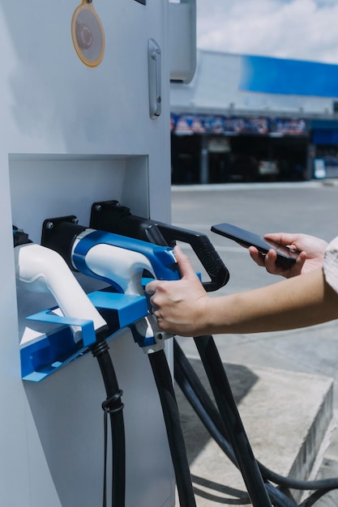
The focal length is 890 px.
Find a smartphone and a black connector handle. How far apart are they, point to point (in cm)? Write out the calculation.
Smartphone: at (257, 242), depth ≈ 155.4 cm
Black connector handle: at (160, 236), depth ≈ 149.0 cm
Difference across the image ≈ 17.0 cm
Depth difference = 155.4 - 149.0 = 6.4 cm
Straight-line distance = √(difference across the image² + depth difference²) = √(17.0² + 6.4²) = 18.2 cm
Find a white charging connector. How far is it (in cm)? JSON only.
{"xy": [126, 280], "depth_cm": 141.1}
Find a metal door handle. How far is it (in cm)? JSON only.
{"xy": [154, 78], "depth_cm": 159.8}
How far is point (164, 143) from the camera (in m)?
1.676
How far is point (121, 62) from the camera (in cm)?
150.4
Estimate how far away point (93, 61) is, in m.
1.434
